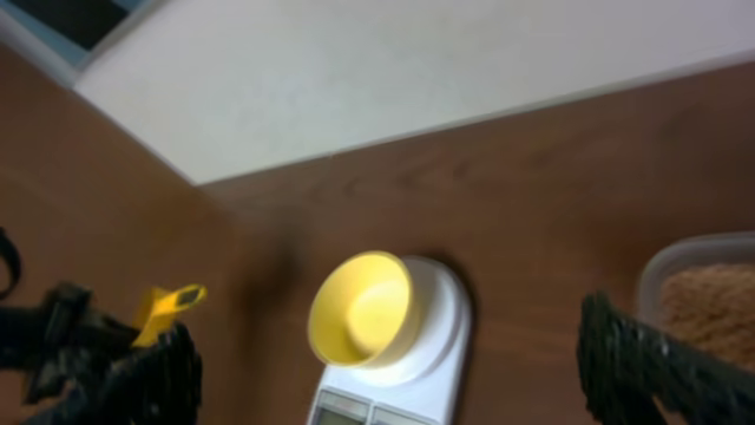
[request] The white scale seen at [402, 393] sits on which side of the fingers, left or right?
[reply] Right.
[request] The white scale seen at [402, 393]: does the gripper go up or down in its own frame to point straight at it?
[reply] Down.
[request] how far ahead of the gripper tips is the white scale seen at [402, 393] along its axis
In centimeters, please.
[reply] About 19 cm.
